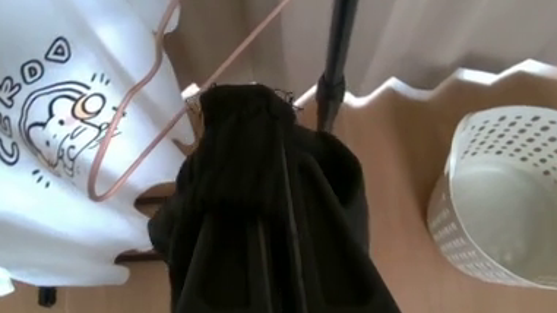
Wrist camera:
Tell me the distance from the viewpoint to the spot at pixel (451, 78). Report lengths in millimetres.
1462 mm

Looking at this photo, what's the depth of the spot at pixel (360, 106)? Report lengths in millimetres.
1480 mm

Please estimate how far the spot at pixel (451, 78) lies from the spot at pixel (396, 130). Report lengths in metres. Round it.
0.22 m

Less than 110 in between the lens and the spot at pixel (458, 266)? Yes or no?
Yes

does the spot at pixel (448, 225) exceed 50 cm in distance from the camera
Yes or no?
Yes

